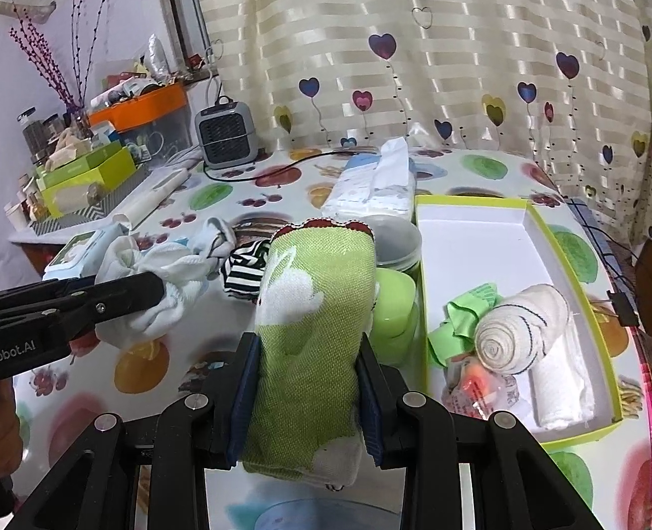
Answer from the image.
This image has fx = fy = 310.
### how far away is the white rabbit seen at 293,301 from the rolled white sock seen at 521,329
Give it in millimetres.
133 mm

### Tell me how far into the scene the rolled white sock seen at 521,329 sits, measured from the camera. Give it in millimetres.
150 mm

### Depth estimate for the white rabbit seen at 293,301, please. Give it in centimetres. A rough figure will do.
12 cm

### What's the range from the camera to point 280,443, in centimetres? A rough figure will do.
9 cm

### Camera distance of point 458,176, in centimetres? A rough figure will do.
45 cm

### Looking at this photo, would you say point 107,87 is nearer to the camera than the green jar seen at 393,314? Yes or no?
no

